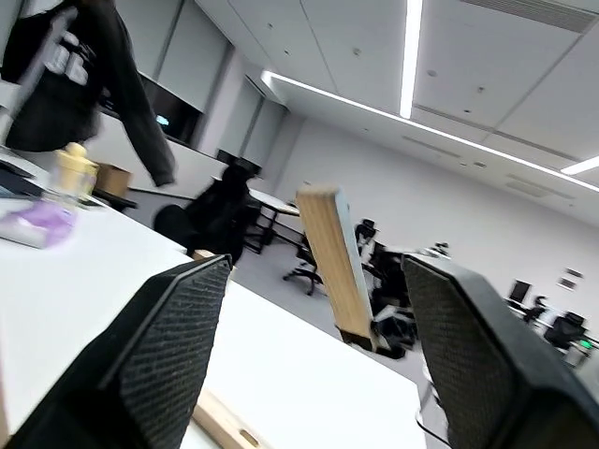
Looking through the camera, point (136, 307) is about 60 mm away.
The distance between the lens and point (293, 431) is 412 mm.
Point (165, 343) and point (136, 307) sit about 10 mm from each other.
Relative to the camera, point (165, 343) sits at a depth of 60 mm.
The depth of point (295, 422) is 431 mm.
